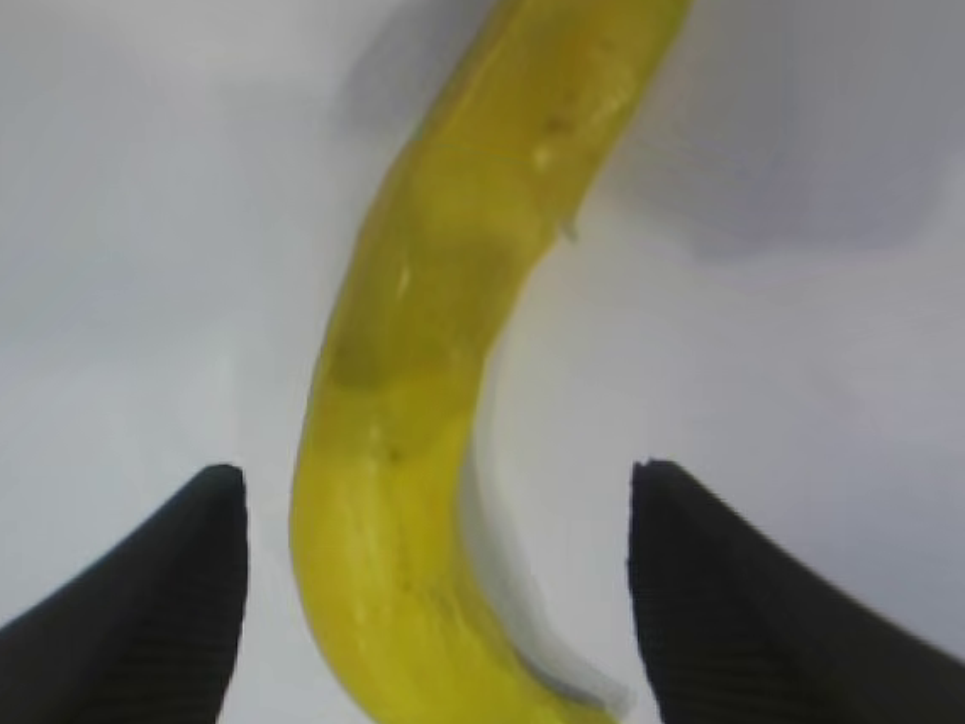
* **fingertip aim correction toward the banana:** Right 1.1 centimeters and up 4.1 centimeters
* **fingers to the banana forward along the tool axis:** 4.8 centimeters
